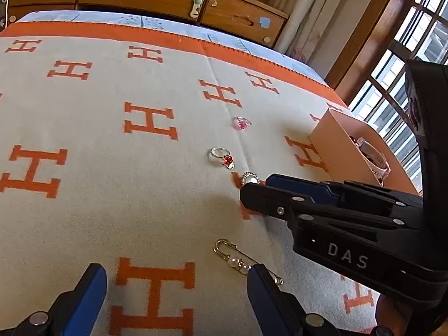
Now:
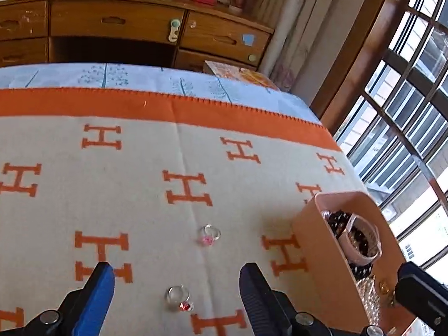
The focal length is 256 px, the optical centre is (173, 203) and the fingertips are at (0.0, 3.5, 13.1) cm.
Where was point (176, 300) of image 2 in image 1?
[218, 157]
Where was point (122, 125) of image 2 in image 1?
[162, 50]
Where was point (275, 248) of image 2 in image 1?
[297, 147]
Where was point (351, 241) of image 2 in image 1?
[363, 154]
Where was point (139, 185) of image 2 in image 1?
[180, 85]
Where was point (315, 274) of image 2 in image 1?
[333, 175]
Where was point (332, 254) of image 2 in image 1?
[352, 154]
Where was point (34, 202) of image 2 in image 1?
[86, 83]
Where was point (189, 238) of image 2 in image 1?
[225, 122]
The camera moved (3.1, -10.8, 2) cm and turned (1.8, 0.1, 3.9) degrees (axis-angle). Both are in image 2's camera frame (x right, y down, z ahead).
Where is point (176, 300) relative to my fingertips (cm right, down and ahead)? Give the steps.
Same point in image 1: (218, 157)
Lens distortion: small
Corrected for the turn = (218, 157) rotated by (-1.8, -0.1, -3.9) degrees = (214, 162)
Disparity in y = 162 − 300 = -138 px
Pixels from centre = 162 − 203 = -41 px
Depth = (focal length × move down − pixels from centre × move ahead) / disparity = (256 × (-10.8) − (-41) × 2) / (-138) = (-2764.8 − (-82)) / (-138) = -2682.8 / (-138) = 19.4 cm
Right of the camera ≈ 0.2 cm
Down from the camera ≈ 7.7 cm
Offset = (right, down, depth) − fingertips = (0.2, 7.7, 19.4) − (0.0, 3.5, 13.1) = (0.2, 4.2, 6.3) cm
If I closed now, would that point be between the fingertips? no
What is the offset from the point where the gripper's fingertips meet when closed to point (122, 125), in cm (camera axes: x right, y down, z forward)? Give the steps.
Same point in image 1: (162, 50)
Lens distortion: too large to triangulate
Depth ≈ 30.0 cm
Right of the camera ≈ -6.3 cm
Down from the camera ≈ -9.6 cm
Offset = (right, down, depth) − fingertips = (-6.3, -9.6, 30.0) − (0.0, 3.5, 13.1) = (-6.3, -13.1, 16.9) cm
If I closed now, would that point be between the fingertips? no
